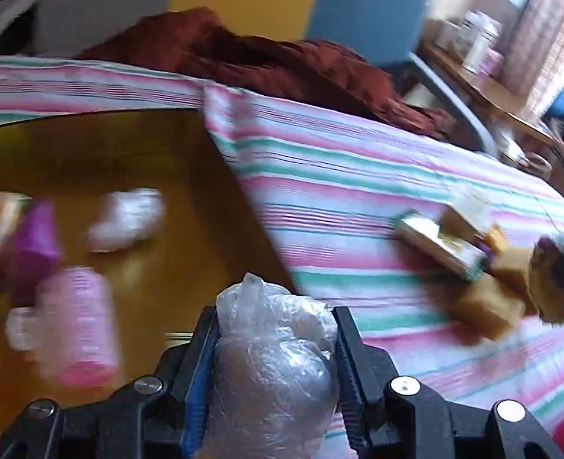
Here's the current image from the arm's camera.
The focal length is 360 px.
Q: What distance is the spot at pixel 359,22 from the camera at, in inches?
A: 36 inches
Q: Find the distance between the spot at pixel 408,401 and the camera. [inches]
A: 3 inches
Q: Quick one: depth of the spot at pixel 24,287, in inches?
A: 7 inches
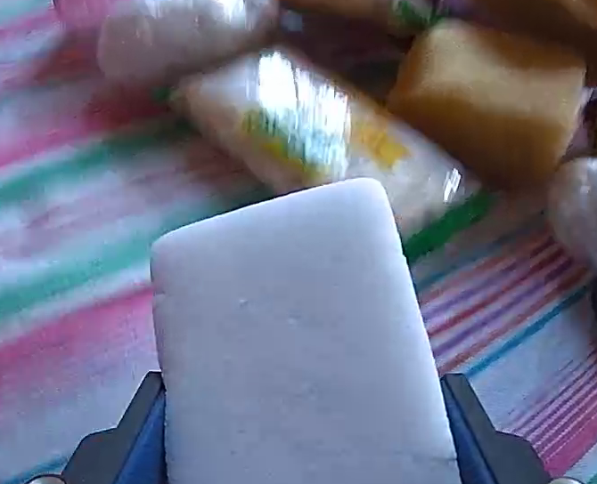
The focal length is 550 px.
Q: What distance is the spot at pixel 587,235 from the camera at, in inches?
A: 6 inches
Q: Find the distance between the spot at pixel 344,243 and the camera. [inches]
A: 5 inches
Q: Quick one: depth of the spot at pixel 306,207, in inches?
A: 5 inches
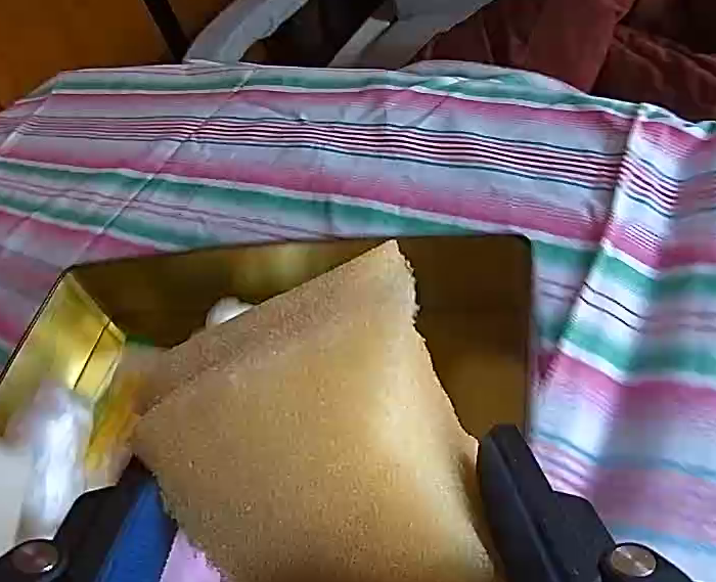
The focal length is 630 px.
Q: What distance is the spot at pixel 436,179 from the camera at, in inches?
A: 15 inches
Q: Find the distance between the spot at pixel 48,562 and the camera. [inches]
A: 3 inches
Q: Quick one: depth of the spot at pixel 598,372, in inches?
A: 11 inches
